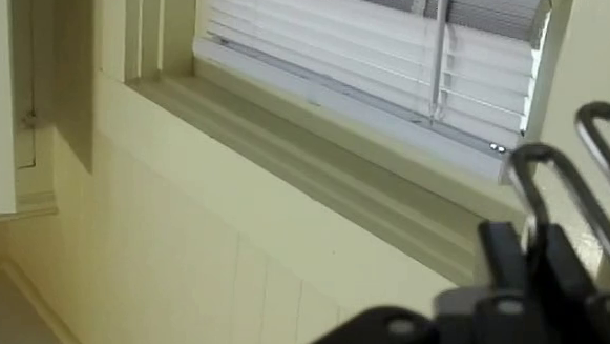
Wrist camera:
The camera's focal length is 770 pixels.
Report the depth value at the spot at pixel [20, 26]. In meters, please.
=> 1.583
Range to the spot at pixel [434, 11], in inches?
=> 34.7
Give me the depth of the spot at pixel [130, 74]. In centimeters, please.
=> 139.2
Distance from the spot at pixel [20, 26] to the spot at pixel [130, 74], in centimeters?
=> 33.6
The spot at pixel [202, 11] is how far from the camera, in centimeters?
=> 132.9
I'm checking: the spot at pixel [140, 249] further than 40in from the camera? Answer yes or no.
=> yes
